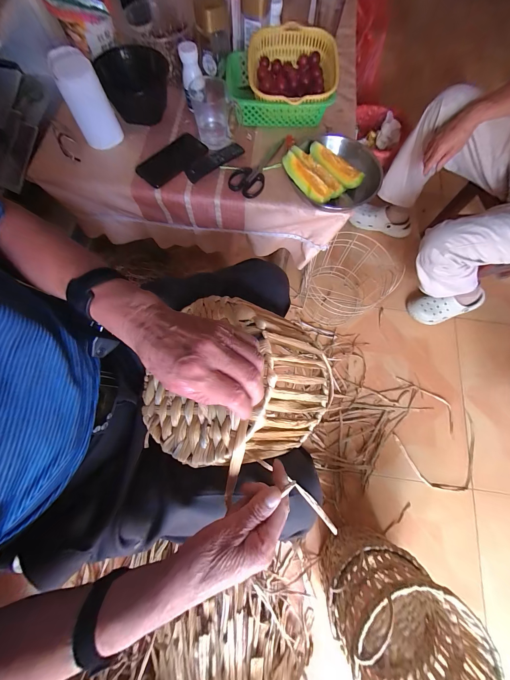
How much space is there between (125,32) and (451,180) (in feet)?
3.678

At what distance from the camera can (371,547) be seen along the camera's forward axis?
0.601 metres

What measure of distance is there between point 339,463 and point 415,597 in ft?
1.040

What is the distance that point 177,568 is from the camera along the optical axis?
23.7 cm

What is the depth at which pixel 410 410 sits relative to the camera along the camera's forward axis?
84.3 centimetres

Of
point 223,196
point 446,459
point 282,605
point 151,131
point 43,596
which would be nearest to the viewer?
point 43,596

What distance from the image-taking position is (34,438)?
0.262 meters

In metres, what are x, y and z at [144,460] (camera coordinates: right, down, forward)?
(-0.168, 0.183, 0.375)

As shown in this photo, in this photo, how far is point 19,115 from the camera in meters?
0.646

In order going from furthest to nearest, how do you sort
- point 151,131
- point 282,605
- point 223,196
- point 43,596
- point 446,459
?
point 446,459
point 282,605
point 151,131
point 223,196
point 43,596

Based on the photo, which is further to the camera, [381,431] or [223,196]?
[381,431]

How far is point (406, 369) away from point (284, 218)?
687mm

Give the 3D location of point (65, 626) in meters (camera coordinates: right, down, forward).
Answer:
(-0.182, 0.275, 0.237)

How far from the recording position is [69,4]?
0.485 metres

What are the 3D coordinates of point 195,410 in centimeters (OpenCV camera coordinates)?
(-7.9, 9.4, 33.0)

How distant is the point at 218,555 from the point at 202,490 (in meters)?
0.127

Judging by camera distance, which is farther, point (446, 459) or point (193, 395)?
point (446, 459)

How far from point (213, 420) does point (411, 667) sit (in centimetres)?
76.9

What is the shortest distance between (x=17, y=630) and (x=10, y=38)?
3.906ft

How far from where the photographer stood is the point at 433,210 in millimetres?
1054

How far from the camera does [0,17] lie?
60.9cm

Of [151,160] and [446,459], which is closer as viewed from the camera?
[151,160]

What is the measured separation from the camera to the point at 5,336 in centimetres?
23.8
